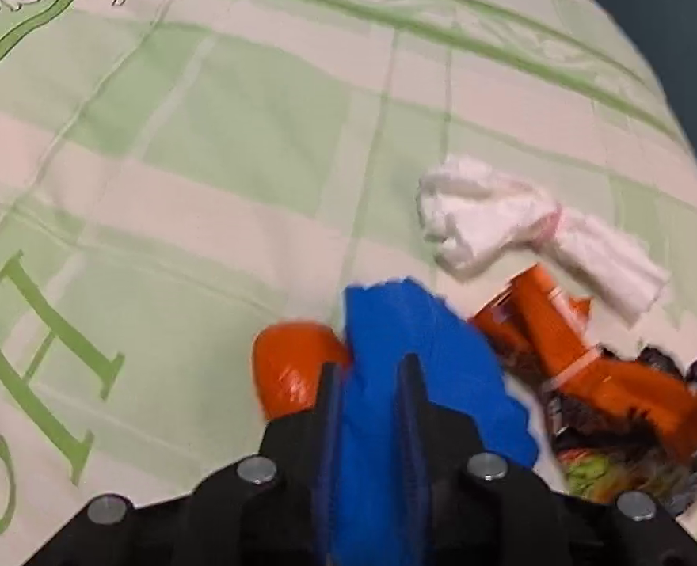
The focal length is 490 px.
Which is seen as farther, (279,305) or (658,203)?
(658,203)

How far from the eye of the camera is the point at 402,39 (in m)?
0.341

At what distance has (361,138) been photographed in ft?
0.905

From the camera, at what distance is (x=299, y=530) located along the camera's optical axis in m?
0.072

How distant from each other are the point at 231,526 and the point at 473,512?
0.132 feet

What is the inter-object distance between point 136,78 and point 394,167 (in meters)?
0.166

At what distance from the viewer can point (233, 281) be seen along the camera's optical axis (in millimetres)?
210

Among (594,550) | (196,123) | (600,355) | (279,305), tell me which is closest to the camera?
(594,550)

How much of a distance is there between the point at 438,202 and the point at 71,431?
20.5cm

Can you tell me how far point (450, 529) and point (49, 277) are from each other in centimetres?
19.0

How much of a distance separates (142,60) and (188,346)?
0.194 metres

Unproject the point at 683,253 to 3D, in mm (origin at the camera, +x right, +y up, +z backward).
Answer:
(238, 18, -288)

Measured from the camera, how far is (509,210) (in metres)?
0.245

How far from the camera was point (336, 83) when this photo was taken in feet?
0.968

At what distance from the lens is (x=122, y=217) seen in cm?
21.1

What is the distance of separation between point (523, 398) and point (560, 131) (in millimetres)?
220

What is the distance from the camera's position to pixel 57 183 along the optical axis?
0.691 ft

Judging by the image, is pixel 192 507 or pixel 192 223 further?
pixel 192 223

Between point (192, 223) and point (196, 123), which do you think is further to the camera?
point (196, 123)

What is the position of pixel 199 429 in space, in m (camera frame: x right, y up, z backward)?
(-0.055, -0.054, -0.169)

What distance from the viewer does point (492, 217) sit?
24.2 cm

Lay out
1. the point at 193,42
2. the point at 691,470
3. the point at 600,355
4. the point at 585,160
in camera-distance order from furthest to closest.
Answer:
the point at 585,160 → the point at 193,42 → the point at 600,355 → the point at 691,470

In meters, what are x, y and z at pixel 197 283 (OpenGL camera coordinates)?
(-0.065, 0.000, -0.204)
